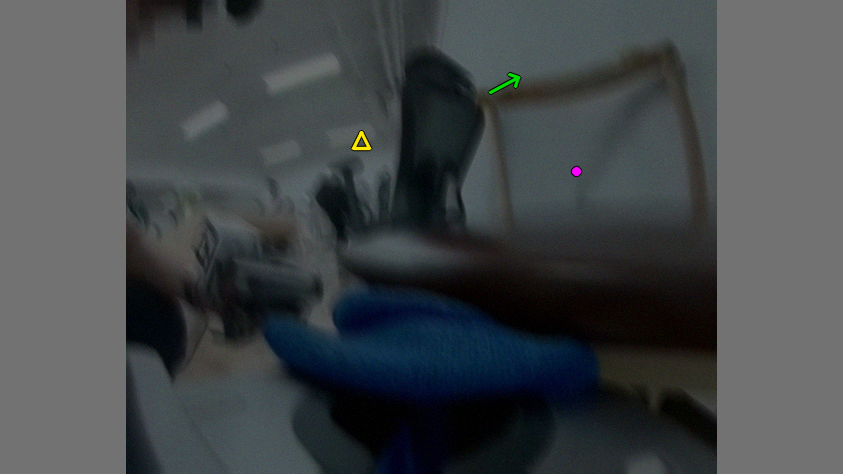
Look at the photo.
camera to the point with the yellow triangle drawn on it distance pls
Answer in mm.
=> 4866 mm.
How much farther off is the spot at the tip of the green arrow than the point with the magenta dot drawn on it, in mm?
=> 156 mm.
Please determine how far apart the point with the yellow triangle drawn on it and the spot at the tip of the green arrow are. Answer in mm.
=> 5077 mm.
